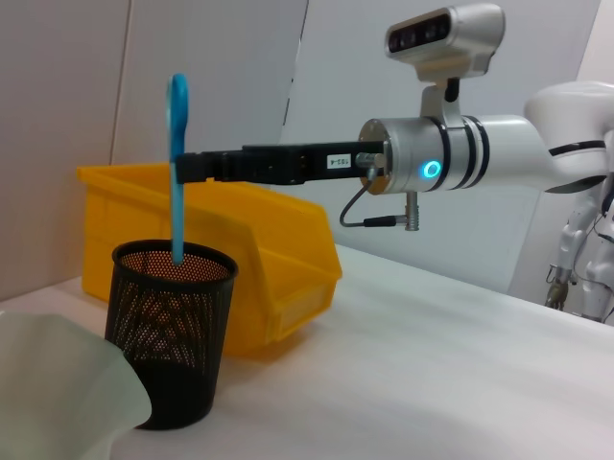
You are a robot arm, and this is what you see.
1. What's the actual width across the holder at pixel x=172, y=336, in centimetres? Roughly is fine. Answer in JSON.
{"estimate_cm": 8}
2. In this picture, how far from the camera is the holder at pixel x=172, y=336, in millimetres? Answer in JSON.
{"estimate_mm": 368}
